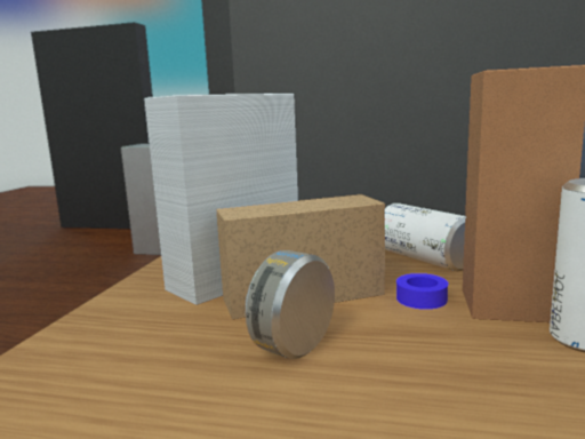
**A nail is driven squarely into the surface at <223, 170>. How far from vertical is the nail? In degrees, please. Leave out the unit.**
90

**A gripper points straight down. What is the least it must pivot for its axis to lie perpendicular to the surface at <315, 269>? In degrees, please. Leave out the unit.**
90

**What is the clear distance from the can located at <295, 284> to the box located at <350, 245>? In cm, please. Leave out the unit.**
4

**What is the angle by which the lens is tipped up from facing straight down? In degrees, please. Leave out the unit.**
77

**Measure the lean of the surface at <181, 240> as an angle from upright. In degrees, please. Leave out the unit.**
0

